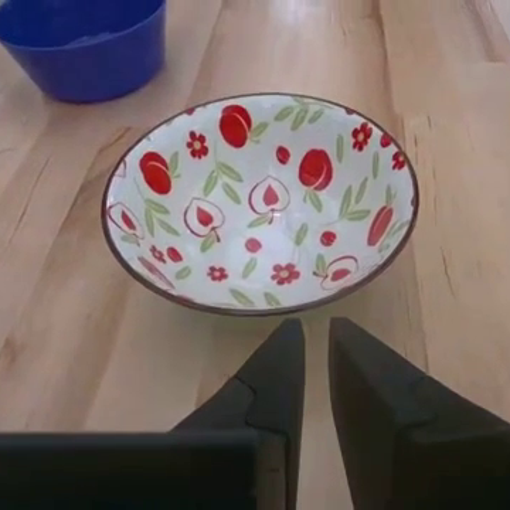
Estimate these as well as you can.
Please give the horizontal and the vertical move that line up the jaws with the patterned bowl at (261, 197). In centimetres, please. A rough figure will do.

Needs 2 cm to the left and 0 cm up to point at the patterned bowl at (261, 197).

I need the approach-axis distance from the fingertips to the patterned bowl at (261, 197). In centimetres, please. A rough figure will do.

Roughly 13 cm ahead of the tips.

